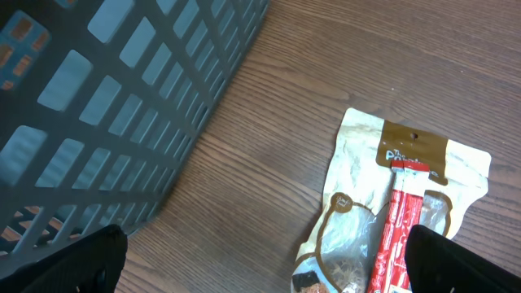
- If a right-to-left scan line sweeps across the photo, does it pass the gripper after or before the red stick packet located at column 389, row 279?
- after
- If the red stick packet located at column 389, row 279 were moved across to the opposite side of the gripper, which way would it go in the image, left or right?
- left
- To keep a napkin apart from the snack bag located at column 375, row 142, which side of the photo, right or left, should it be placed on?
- left
